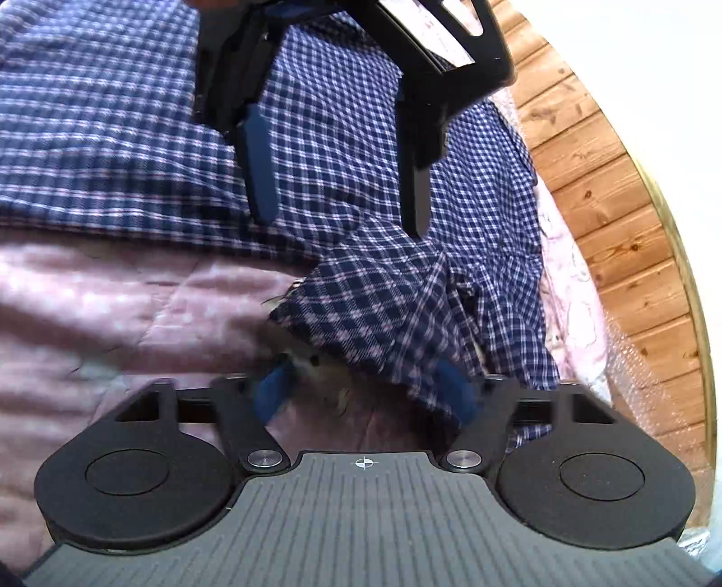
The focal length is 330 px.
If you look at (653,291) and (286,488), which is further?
(653,291)

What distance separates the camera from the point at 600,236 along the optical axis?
46.3cm

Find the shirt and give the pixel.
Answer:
[113,135]

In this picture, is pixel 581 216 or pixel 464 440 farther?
pixel 581 216

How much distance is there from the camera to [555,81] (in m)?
0.478

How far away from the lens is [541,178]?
21.04 inches

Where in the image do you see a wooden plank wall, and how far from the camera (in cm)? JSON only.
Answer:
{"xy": [623, 225], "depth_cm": 43.0}

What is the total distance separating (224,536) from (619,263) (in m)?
0.604

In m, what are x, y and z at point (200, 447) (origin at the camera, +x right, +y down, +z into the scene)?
(-0.034, 0.032, 0.057)

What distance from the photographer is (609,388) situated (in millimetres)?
422

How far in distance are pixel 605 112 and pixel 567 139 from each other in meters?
0.101

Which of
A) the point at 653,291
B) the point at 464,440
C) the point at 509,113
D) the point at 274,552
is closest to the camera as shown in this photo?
the point at 274,552

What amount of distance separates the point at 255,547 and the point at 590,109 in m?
0.690

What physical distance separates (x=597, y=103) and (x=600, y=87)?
47 mm

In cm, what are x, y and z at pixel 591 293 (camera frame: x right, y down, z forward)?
(36.4, 0.2, 45.9)

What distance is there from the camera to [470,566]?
3.4cm

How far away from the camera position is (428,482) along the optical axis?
0.053m

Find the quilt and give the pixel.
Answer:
(113, 306)

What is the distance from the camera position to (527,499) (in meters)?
0.046

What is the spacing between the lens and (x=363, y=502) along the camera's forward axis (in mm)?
48
